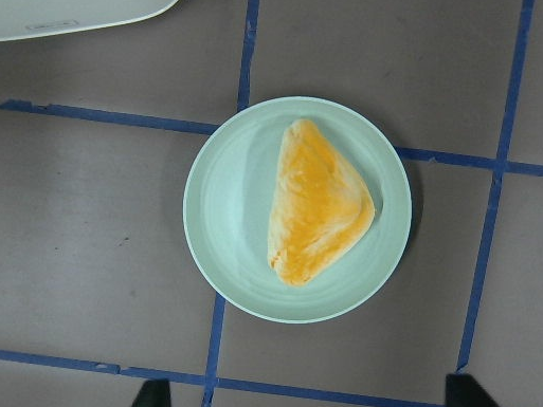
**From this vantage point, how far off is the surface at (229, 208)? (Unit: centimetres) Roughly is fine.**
Around 45 centimetres

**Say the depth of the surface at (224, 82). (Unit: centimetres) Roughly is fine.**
Around 44 centimetres

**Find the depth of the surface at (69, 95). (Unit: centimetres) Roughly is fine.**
Around 44 centimetres

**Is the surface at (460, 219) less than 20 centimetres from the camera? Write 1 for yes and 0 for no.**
0

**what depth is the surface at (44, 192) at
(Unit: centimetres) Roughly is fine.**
Around 45 centimetres

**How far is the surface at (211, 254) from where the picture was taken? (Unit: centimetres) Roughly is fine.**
Around 44 centimetres

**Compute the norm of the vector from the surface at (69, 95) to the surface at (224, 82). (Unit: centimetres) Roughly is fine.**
Around 14 centimetres

